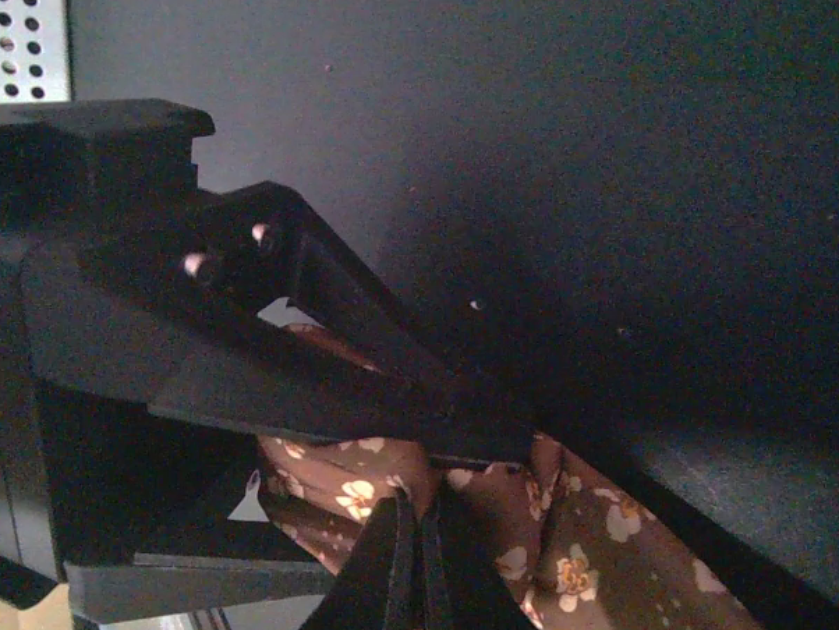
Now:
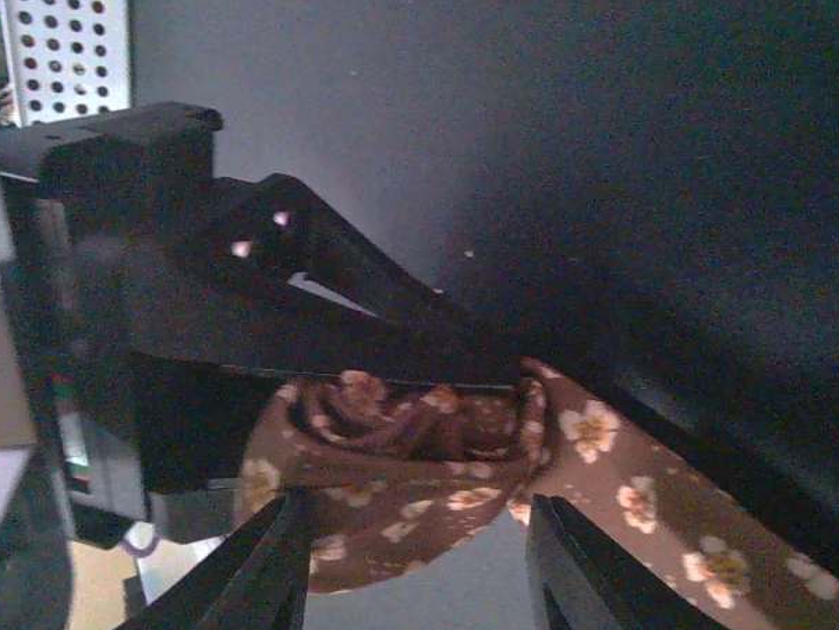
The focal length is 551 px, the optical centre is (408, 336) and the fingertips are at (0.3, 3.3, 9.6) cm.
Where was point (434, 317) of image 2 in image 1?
[442, 374]
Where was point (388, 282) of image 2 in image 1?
[391, 326]
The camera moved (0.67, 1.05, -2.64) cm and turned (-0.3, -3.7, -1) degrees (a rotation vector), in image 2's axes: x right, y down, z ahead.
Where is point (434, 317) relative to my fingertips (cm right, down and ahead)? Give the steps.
Match in image 1: (442, 374)
Lens distortion: small
With the camera's turn undone = (442, 374) rotated by (0.3, 3.7, 1) degrees = (477, 372)
Parallax in y = 372 - 317 = 55 px
Pixels from centre = 372 - 336 = 36 px
Depth = (focal length * move down - pixels from centre * move ahead) / parallax = (551 * 1.05 - 36 * (-2.64)) / 55 = (578.55 - (-95.04)) / 55 = 673.59 / 55 = 12.2 cm
Right of the camera = (x - centre x) * depth / focal length = (434 - 408) * 12.2 / 551 = 0.6 cm
Down from the camera = (y - centre y) * depth / focal length = (317 - 336) * 12.2 / 551 = -0.4 cm
From the fingertips = (right, down, depth) - fingertips = (0.6, -0.4, 12.2) - (0.3, 3.3, 9.6) = (0.3, -3.7, 2.6) cm
Is that point where the fingertips would close? no
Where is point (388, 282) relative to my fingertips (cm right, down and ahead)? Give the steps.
Match in image 1: (391, 326)
Lens distortion: small
With the camera's turn undone = (391, 326) rotated by (0.3, 3.7, 1) degrees = (427, 323)
Parallax in y = 323 - 282 = 41 px
Pixels from centre = 323 - 336 = -13 px
Depth = (focal length * move down - pixels from centre * move ahead) / parallax = (551 * 1.05 - (-13) * (-2.64)) / 41 = (578.55 - 34.32) / 41 = 544.23 / 41 = 13.3 cm
Right of the camera = (x - centre x) * depth / focal length = (388 - 408) * 13.3 / 551 = -0.5 cm
Down from the camera = (y - centre y) * depth / focal length = (282 - 336) * 13.3 / 551 = -1.3 cm
From the fingertips = (right, down, depth) - fingertips = (-0.5, -1.3, 13.3) - (0.3, 3.3, 9.6) = (-0.8, -4.6, 3.7) cm
Is that point where the fingertips would close? no
